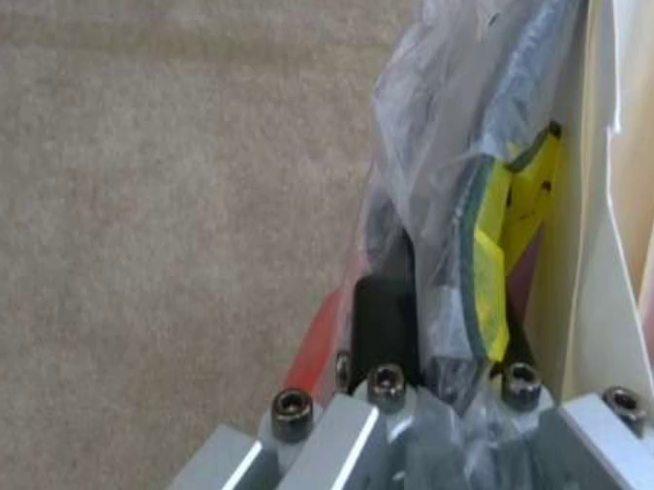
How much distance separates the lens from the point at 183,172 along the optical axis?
22.01 inches

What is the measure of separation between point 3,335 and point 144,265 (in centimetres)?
12.2

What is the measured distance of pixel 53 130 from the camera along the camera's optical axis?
0.549 metres

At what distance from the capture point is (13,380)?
0.427 m

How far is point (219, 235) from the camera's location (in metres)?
0.533

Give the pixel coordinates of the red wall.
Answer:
[316,359]

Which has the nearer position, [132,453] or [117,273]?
[132,453]

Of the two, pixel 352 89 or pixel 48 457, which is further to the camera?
pixel 352 89

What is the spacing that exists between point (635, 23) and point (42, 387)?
1.535ft

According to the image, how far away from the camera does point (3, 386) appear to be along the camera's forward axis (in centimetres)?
42.2

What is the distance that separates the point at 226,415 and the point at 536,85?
0.395m

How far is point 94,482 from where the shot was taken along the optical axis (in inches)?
15.89

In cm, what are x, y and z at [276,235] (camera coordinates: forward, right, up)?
(54.9, -5.5, 0.7)

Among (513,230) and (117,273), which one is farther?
(117,273)

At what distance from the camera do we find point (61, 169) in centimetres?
52.8

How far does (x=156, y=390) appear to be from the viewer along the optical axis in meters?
0.446

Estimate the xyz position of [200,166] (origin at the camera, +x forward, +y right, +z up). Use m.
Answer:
(0.568, -0.144, 0.068)

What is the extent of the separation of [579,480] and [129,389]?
431 millimetres

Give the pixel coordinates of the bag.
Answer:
(439, 114)
